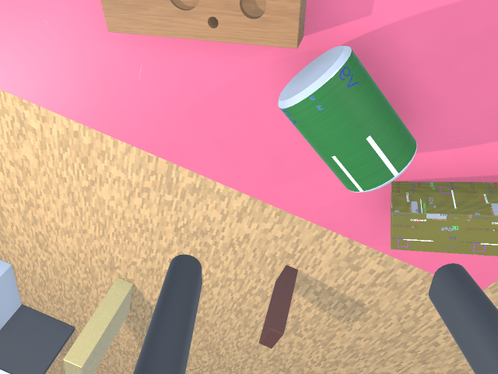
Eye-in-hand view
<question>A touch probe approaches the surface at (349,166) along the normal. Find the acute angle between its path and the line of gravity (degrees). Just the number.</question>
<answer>13</answer>
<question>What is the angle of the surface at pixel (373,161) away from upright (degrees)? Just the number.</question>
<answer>73</answer>
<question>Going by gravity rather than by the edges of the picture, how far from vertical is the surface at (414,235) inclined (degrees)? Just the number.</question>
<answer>90</answer>
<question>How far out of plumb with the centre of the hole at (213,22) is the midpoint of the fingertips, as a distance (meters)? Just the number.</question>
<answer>0.120</answer>
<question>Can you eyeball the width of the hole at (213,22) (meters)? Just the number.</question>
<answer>0.009</answer>
